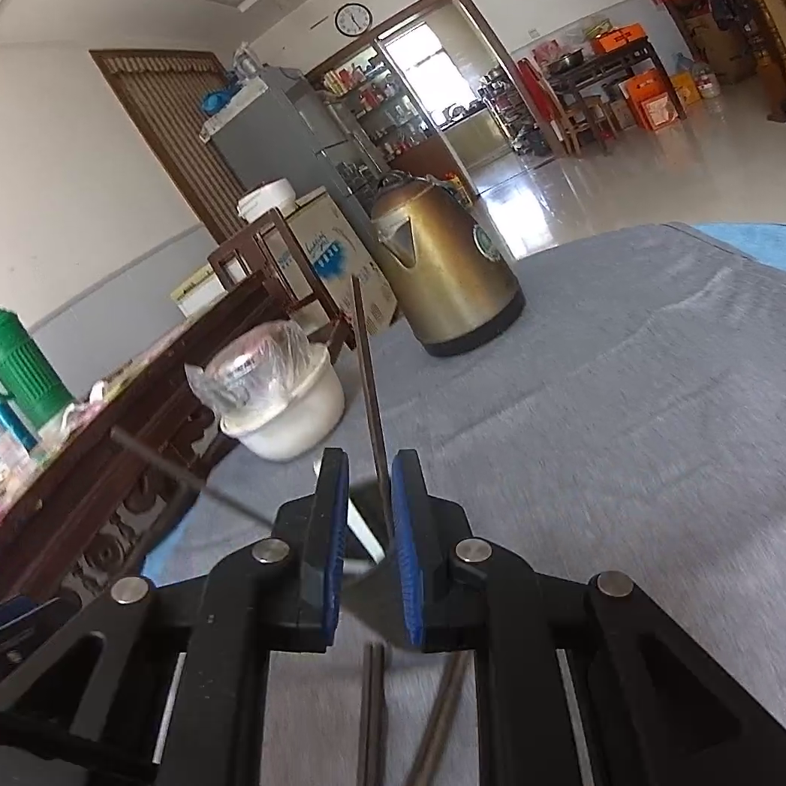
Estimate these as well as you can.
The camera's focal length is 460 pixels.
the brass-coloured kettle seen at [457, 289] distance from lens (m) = 0.538
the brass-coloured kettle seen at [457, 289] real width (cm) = 13.5
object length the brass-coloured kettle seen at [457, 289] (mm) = 245
